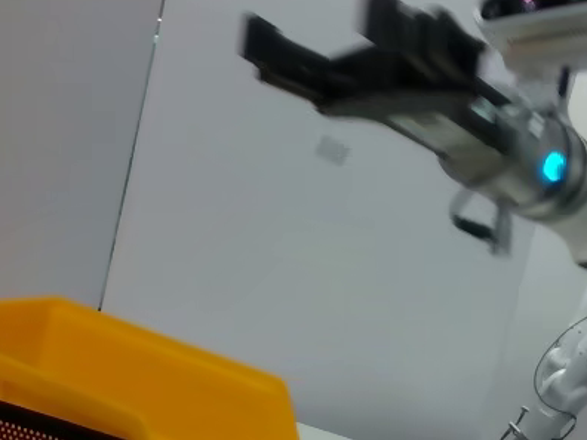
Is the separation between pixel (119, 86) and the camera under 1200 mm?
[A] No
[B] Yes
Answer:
[B] Yes
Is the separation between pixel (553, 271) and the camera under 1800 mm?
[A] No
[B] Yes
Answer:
[A] No
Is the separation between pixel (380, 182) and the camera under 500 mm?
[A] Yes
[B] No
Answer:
[B] No
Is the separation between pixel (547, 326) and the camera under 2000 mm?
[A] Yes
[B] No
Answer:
[B] No
